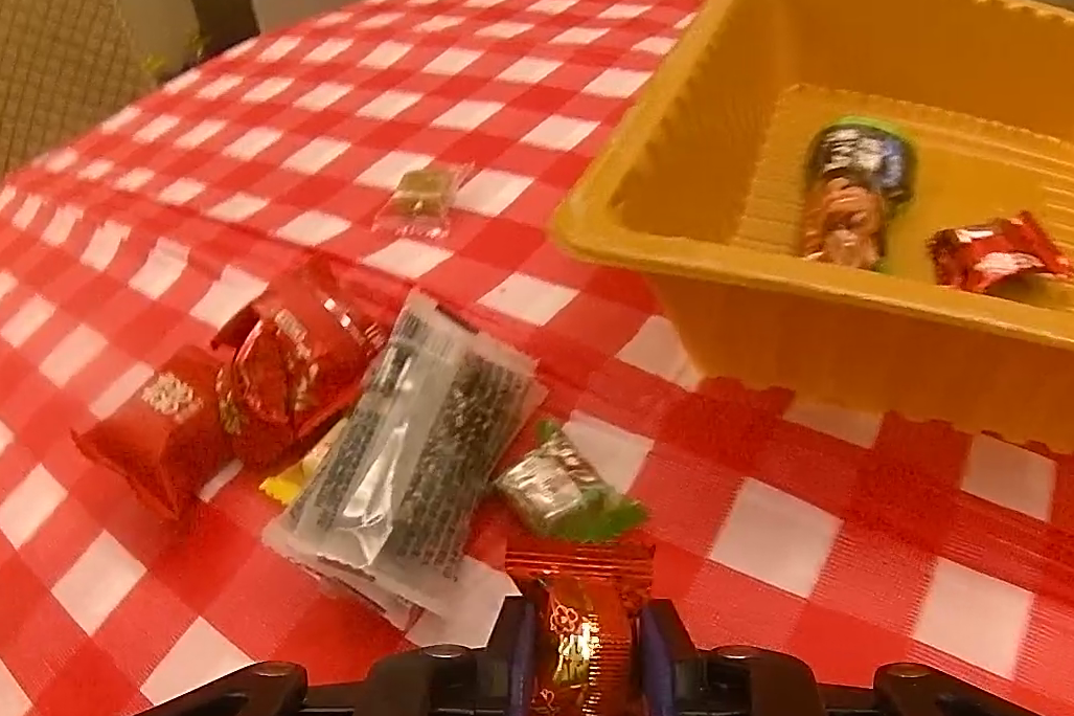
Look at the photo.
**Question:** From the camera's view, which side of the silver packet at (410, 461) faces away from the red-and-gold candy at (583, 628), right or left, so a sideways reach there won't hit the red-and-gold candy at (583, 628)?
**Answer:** left

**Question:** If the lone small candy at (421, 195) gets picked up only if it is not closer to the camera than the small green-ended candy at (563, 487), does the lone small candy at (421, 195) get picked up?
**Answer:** yes

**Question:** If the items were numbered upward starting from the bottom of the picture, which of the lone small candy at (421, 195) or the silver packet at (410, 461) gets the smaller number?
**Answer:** the silver packet

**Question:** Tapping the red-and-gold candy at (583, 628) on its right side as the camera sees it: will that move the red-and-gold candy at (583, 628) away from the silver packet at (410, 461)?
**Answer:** no

